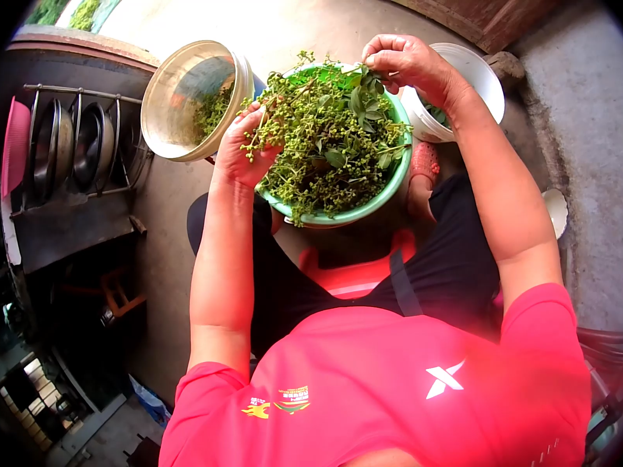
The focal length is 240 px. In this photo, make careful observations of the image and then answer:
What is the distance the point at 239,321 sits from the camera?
0.986 feet

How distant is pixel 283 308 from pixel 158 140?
519mm

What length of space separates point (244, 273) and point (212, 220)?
83 mm

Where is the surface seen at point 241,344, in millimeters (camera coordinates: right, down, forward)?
(-96, 149, 288)

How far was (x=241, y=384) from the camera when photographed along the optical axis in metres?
0.223

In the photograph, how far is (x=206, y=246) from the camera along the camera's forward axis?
0.300 metres

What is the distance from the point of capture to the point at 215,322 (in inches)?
11.34

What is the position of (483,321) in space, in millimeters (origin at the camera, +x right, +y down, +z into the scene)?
(292, 148, 308)

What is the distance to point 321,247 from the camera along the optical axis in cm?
82.9

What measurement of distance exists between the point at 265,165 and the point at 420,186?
0.478 metres

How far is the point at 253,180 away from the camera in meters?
0.314

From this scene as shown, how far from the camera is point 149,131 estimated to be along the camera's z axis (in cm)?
46.9

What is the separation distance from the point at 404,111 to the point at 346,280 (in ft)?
1.286

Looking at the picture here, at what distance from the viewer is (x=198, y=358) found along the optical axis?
9.57 inches

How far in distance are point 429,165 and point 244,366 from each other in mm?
690

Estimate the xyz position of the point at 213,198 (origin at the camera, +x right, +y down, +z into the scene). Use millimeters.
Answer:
(-131, -47, 296)

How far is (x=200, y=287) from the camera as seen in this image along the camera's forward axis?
297 mm

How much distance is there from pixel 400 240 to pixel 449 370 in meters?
0.562
